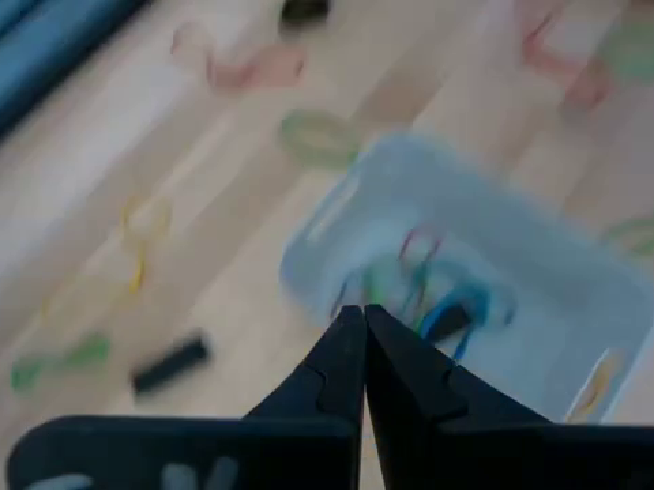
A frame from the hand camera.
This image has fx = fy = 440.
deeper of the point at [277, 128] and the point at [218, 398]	The point at [277, 128].
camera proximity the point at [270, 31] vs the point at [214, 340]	The point at [214, 340].
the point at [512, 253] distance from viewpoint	32cm.
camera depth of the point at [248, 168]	38cm.
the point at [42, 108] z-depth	40cm.
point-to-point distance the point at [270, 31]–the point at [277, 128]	11cm.
